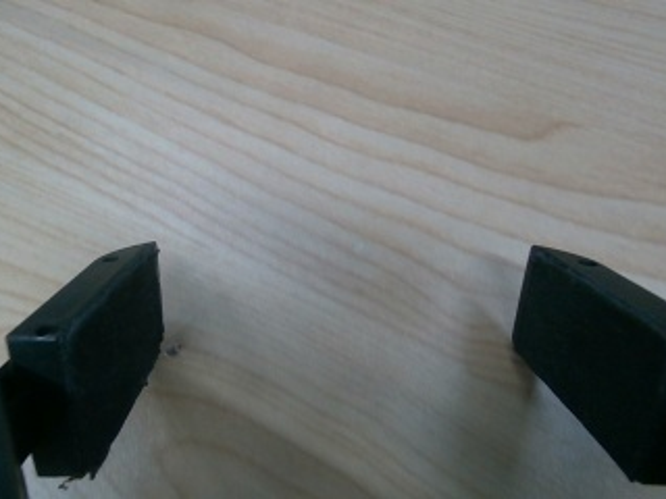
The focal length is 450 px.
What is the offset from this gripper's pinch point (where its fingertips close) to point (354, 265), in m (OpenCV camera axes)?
(0.007, -0.003, 0.001)

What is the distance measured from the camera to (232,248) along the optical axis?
11.4cm

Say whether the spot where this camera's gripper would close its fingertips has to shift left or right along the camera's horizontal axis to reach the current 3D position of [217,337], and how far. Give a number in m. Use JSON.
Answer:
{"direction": "left", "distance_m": 0.025}

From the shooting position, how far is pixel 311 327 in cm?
10.6

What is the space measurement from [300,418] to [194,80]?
0.355 ft

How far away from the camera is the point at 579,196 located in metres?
0.129

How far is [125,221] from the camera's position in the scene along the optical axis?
115 mm

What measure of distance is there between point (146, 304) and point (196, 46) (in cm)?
10.4

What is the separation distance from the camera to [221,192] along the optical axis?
0.399 feet

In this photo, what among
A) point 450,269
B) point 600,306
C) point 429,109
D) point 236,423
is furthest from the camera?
point 429,109

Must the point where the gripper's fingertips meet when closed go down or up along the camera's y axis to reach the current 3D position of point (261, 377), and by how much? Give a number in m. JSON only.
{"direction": "down", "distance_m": 0.022}

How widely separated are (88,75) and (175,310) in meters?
0.090

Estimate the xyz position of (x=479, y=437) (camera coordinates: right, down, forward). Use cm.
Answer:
(3.1, 4.0, 9.8)

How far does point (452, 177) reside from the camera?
129mm

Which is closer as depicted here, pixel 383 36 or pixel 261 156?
pixel 261 156

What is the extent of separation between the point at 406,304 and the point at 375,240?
0.019 m

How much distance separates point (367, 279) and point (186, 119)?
0.073 meters

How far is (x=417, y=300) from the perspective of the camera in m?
0.111

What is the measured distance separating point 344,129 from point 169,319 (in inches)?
2.90

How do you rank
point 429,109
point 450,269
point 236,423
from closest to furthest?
point 236,423, point 450,269, point 429,109

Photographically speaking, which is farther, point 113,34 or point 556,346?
point 113,34

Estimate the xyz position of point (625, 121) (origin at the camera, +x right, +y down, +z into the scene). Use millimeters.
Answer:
(88, -39, 144)

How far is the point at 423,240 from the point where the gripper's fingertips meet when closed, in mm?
27

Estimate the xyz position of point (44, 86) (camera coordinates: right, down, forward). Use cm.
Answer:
(-9.2, -5.2, 13.6)

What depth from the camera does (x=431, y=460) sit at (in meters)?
0.095

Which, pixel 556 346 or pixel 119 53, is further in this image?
pixel 119 53

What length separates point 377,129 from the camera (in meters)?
0.136
